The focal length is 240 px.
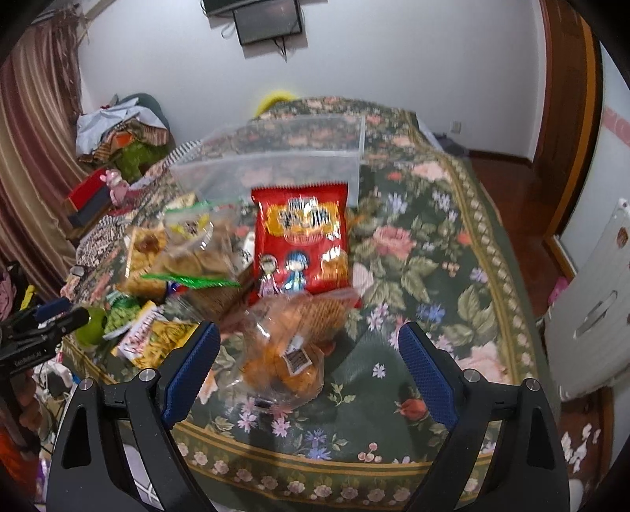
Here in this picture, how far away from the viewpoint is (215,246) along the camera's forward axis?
17.6 cm

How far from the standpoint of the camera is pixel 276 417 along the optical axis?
14.5 centimetres

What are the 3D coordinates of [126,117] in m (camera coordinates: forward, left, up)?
(1.068, 1.217, 0.967)

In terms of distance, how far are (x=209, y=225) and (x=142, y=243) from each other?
0.347ft

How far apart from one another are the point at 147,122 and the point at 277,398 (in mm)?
1800

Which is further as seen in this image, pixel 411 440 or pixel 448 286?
pixel 448 286

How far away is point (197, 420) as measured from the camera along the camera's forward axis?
0.144 metres

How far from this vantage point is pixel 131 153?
1165 mm

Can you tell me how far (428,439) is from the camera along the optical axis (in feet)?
0.381

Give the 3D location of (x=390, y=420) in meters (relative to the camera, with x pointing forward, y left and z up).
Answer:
(0.133, -0.057, -0.108)

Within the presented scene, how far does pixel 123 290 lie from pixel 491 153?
7.339ft

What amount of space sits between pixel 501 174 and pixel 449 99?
666 mm

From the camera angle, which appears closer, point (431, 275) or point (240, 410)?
point (240, 410)

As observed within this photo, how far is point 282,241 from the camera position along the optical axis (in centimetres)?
20.3

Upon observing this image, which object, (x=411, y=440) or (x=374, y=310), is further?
(x=374, y=310)

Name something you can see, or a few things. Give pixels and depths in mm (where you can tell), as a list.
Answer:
- bin (284,162): 234 mm
- white cabinet (591,299)
- red cartoon snack bag (301,240): 201 mm

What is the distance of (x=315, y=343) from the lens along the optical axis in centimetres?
14.9

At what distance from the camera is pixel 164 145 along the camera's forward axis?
55.07 inches
